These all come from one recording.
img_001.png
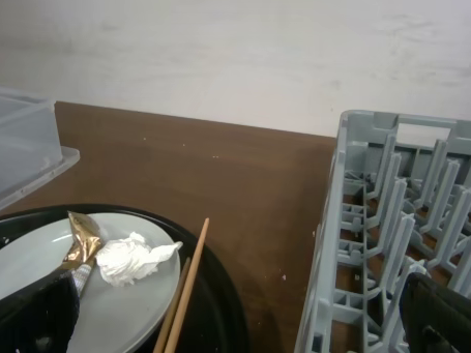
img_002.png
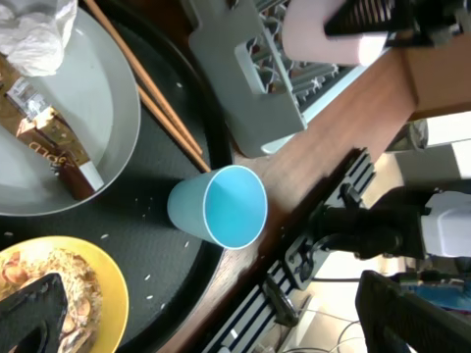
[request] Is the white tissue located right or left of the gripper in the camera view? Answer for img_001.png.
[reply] Left.
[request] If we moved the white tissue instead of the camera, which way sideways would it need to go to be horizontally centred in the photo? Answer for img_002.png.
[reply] Right.
